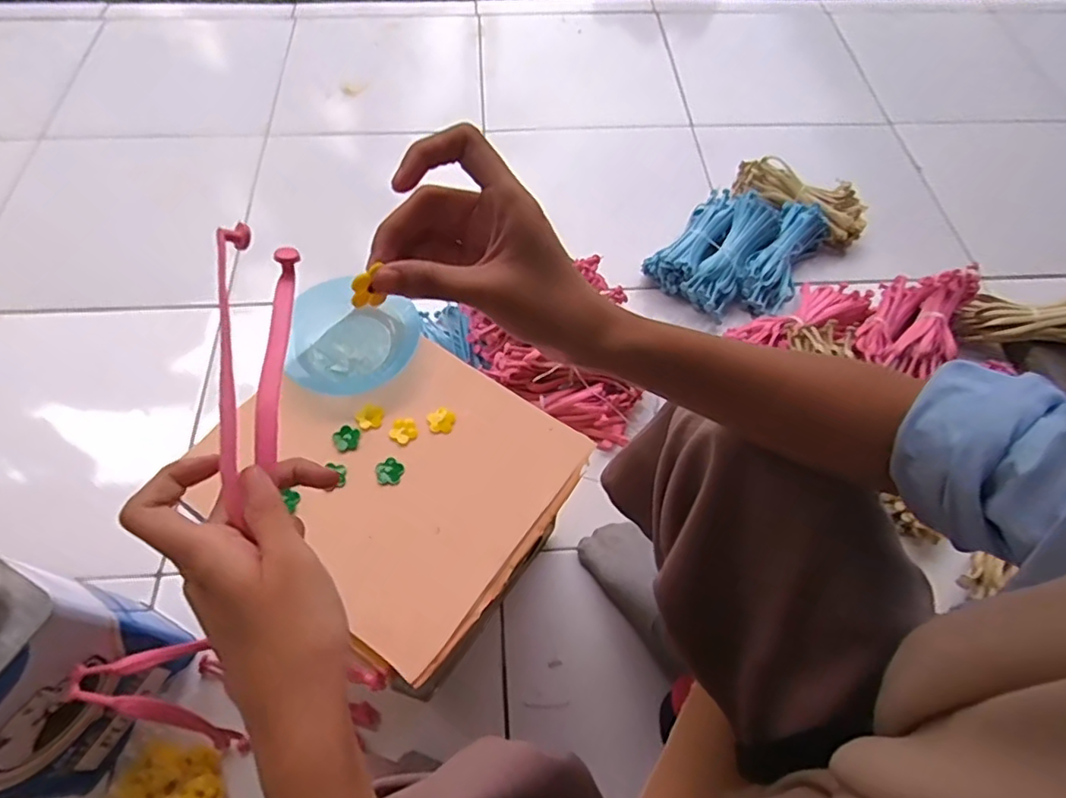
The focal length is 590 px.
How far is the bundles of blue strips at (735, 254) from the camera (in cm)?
92.7
